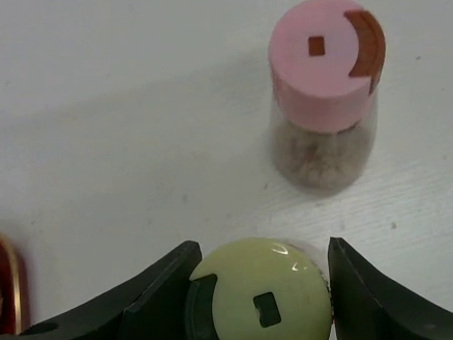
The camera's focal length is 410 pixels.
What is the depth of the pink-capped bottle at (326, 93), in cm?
17.7
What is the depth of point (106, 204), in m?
0.266
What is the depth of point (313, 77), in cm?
15.9
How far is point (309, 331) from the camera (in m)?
0.115
